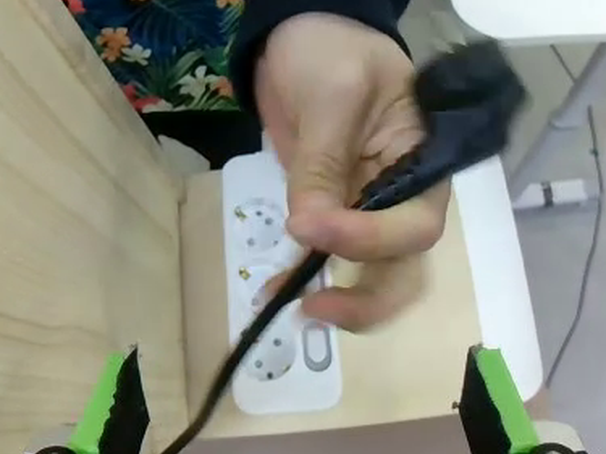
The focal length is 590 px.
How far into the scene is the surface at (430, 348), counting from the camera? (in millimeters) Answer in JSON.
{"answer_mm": 396}
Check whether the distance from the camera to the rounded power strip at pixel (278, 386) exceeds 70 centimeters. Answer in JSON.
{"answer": false}
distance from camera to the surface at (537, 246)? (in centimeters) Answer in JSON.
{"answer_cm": 136.2}
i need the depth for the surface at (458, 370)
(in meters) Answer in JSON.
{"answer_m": 0.389}
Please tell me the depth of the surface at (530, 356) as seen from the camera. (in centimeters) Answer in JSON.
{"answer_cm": 38.6}
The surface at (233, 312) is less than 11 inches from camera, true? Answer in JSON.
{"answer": false}
